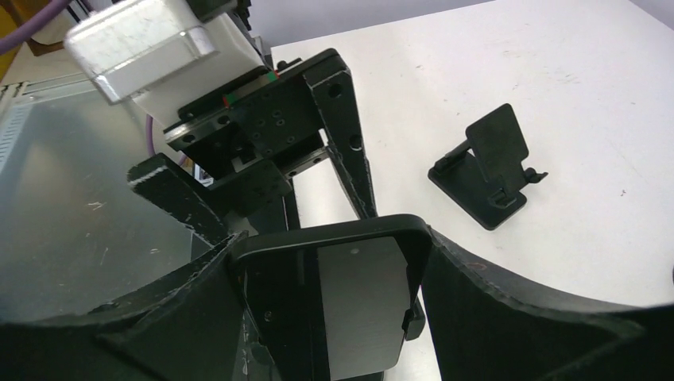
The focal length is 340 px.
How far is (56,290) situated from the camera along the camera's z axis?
0.429 meters

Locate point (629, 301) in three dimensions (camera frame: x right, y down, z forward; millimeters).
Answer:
(309, 114, 360)

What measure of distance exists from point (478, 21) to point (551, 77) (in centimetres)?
19.9

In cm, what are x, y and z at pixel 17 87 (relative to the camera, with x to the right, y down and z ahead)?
(-64.9, -21.5, 69.2)

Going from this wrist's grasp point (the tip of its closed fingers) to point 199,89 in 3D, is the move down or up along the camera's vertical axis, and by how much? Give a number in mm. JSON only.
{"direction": "up", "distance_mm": 68}

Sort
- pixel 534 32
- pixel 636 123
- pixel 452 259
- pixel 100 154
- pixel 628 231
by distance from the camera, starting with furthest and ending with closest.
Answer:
pixel 534 32 > pixel 100 154 > pixel 636 123 > pixel 628 231 > pixel 452 259

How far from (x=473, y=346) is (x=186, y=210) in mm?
149

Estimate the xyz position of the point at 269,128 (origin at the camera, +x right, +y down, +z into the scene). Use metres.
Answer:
(-0.037, -0.035, 0.186)

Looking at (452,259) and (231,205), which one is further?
(231,205)

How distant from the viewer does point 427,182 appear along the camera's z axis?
0.467 meters

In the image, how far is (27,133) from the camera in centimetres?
60.8

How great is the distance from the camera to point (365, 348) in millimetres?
152

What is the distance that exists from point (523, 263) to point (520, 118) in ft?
0.797

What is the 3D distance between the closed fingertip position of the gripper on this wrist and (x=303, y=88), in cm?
7.9

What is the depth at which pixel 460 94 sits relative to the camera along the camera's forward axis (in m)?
0.561

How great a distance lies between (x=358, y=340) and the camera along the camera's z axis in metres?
0.147

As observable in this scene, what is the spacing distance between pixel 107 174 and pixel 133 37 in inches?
19.82

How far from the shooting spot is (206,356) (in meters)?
0.087

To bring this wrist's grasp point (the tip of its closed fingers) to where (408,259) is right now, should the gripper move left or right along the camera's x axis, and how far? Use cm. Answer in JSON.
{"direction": "right", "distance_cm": 2.7}

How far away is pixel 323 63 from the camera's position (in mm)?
167

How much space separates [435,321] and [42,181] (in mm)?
656

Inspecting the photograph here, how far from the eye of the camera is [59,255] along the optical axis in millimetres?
458

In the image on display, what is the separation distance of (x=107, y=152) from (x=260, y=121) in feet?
1.677

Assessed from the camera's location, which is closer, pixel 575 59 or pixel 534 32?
pixel 575 59

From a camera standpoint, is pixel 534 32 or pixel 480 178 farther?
pixel 534 32

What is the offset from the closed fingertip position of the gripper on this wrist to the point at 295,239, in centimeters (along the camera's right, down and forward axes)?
(-1.2, -0.3, -3.8)

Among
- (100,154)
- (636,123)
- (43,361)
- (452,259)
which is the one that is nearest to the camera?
(43,361)
